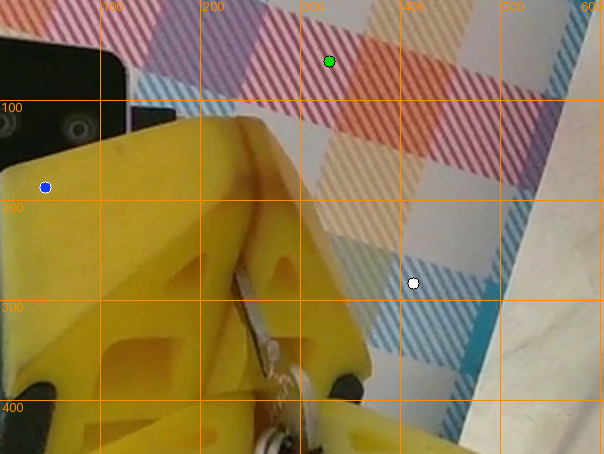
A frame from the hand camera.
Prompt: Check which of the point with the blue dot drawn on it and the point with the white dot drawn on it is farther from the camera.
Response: point with the white dot drawn on it

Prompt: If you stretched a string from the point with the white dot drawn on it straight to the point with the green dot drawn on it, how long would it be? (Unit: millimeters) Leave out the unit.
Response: 210

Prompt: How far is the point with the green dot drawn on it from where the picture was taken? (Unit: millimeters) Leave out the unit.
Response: 679

